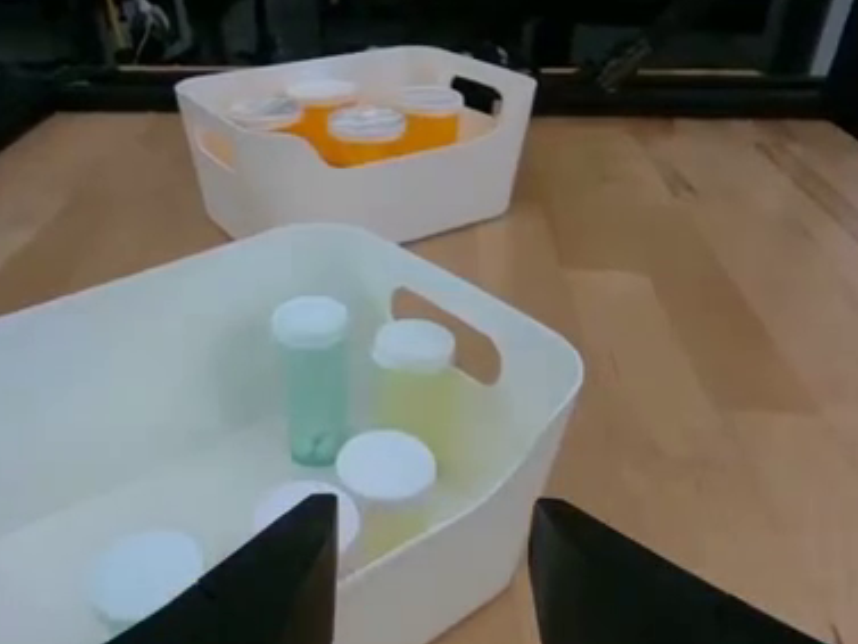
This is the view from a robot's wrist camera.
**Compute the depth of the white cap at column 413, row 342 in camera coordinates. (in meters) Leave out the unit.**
0.251

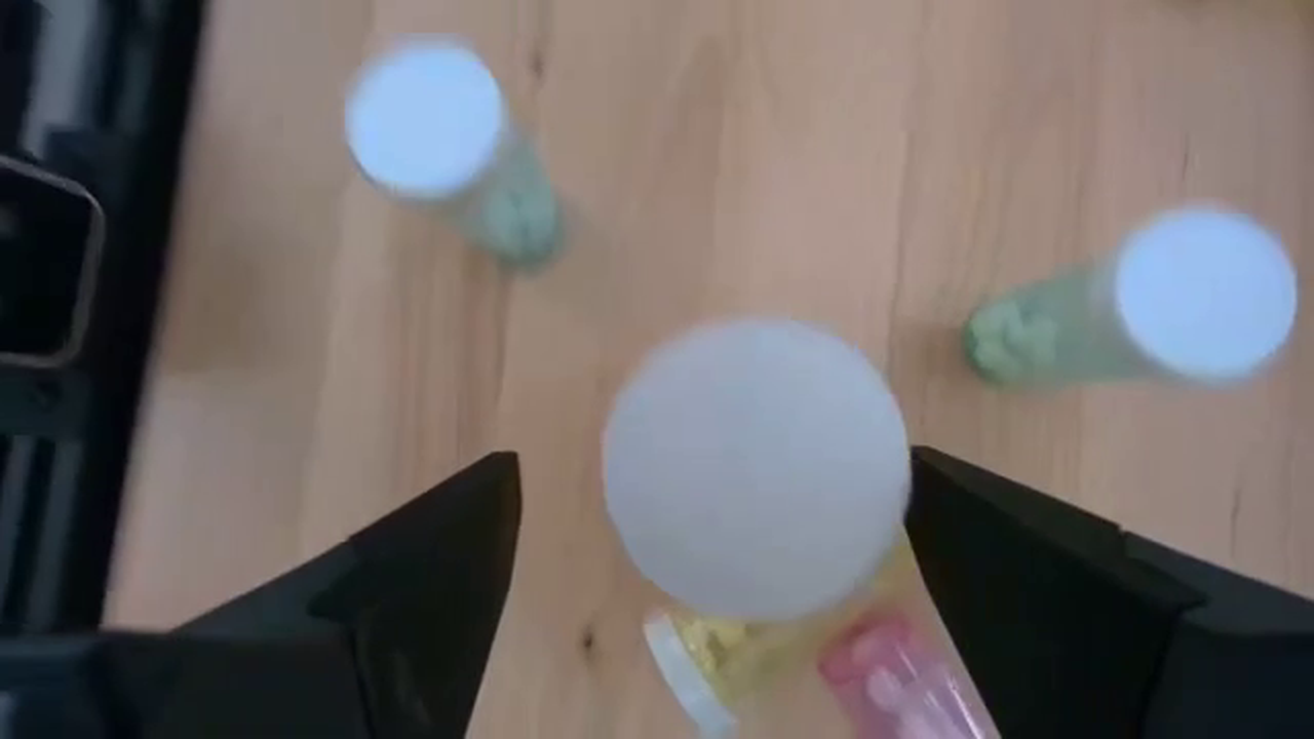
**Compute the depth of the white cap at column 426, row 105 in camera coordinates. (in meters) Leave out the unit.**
0.108

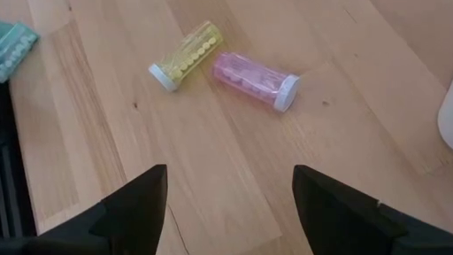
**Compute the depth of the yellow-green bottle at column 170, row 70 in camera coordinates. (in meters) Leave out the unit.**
0.229

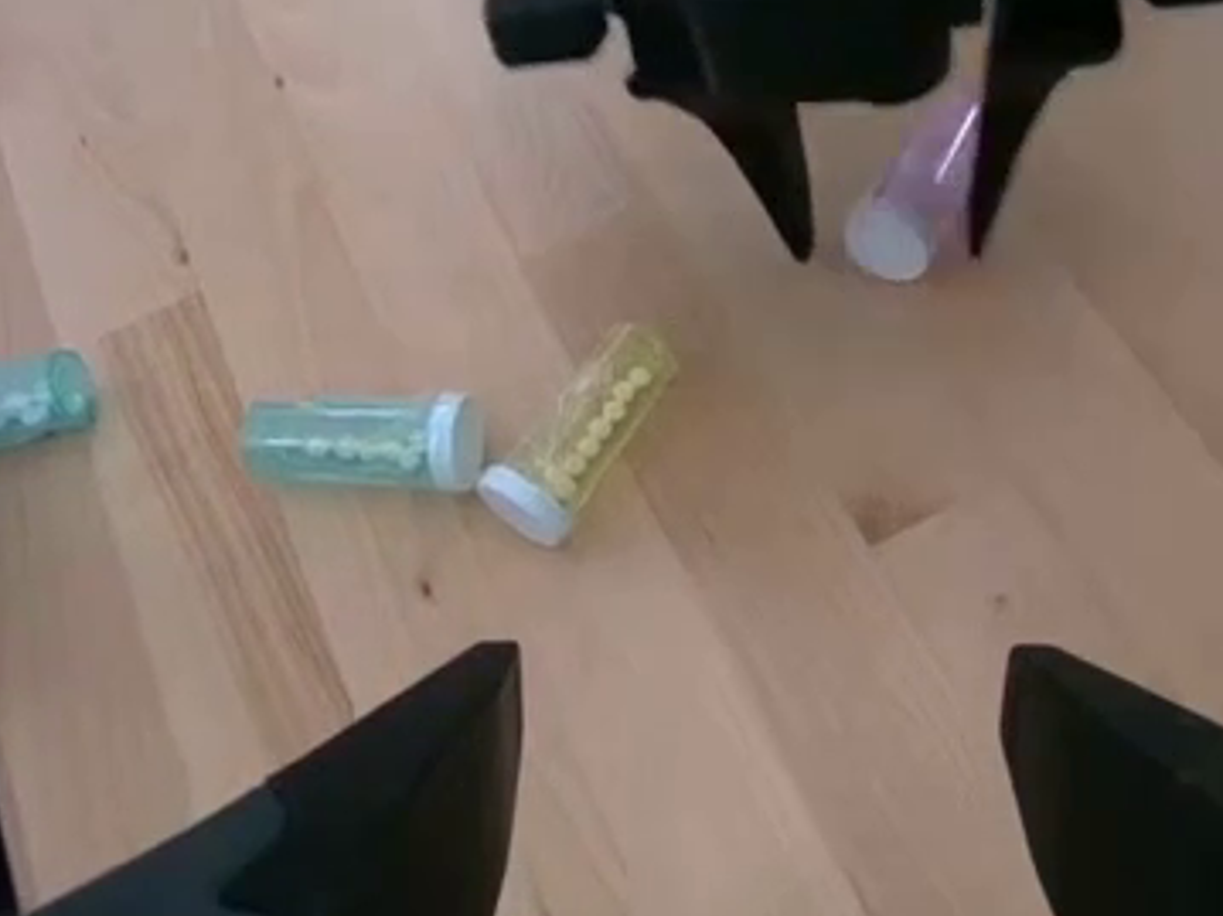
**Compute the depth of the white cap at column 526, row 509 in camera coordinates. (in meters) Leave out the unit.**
0.285

